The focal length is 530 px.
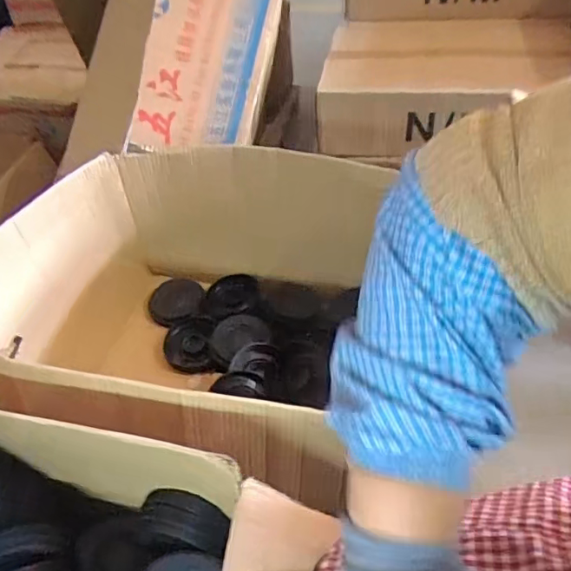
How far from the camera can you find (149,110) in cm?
114.3

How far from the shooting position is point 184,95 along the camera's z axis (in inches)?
45.90

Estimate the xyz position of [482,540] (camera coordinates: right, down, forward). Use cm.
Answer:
(13.7, 17.7, 36.7)

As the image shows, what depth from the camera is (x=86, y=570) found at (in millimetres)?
620

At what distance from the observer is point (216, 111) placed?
115.6 cm

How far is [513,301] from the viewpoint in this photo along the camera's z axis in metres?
0.263

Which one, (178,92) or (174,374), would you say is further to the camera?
(178,92)

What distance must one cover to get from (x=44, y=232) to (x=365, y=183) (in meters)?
0.586

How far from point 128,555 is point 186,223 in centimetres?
66.5

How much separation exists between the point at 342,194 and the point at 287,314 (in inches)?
10.35

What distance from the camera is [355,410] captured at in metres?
0.293

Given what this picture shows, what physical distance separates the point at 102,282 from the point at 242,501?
659 millimetres

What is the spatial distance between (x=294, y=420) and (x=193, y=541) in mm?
178

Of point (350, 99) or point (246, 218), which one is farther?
point (350, 99)

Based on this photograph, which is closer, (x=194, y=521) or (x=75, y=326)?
(x=194, y=521)

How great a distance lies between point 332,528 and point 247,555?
11.1 centimetres

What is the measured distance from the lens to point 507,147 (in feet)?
0.806

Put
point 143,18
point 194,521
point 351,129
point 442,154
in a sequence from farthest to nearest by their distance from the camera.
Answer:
point 351,129 > point 143,18 > point 194,521 > point 442,154

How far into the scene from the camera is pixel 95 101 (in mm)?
1549

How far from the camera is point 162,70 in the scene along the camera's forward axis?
1.130 metres

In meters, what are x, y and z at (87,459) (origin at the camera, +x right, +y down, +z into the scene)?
(-0.238, 0.209, 0.634)

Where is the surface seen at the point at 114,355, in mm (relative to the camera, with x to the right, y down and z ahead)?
(-322, 132, 997)

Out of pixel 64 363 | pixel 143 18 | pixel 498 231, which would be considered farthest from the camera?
pixel 143 18
